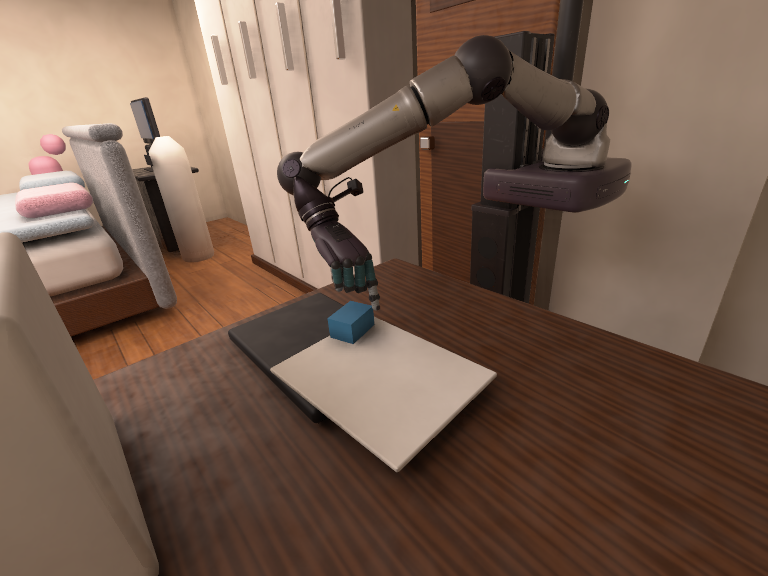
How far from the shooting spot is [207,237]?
342.4 cm

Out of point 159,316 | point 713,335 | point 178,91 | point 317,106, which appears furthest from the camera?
point 178,91

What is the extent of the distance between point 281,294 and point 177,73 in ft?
10.085

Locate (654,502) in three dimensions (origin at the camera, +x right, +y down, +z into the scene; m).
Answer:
(0.289, 0.230, 0.403)

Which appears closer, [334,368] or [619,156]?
[334,368]

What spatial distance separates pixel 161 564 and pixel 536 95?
84.4 centimetres

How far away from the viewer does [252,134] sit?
2.485 metres

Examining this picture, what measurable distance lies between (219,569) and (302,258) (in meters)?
2.272

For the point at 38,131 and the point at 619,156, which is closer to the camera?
the point at 619,156

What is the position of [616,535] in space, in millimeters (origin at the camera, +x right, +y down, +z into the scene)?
(232, 247, 376)

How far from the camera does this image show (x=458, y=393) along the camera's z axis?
0.524 m

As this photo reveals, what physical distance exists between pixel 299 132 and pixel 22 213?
1612mm

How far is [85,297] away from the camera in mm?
2183

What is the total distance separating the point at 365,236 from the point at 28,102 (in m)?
3.678

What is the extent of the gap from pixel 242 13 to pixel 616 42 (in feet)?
6.377

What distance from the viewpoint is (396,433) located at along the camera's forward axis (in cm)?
46.9

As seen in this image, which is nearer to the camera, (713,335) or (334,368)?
(334,368)

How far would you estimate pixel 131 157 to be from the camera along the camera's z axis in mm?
3978

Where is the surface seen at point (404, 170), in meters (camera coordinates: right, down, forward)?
(0.100, -0.571, 1.831)

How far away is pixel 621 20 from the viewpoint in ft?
3.359

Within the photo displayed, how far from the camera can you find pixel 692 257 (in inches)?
42.75

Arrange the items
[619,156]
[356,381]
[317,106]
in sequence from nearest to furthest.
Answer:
[356,381] < [619,156] < [317,106]

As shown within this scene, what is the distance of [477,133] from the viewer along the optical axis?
1.337 metres
